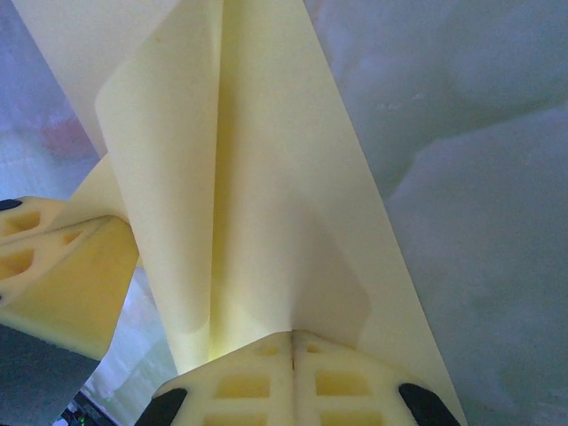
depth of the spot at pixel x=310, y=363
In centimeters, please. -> 7.3 centimeters
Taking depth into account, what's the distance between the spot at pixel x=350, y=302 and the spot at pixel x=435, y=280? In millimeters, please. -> 21 millimeters
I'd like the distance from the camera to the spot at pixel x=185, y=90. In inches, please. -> 2.7 inches
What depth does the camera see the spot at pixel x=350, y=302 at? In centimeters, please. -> 7.6 centimeters
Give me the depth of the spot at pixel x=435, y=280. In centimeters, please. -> 6.0 centimeters
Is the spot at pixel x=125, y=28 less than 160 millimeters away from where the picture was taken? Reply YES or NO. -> YES
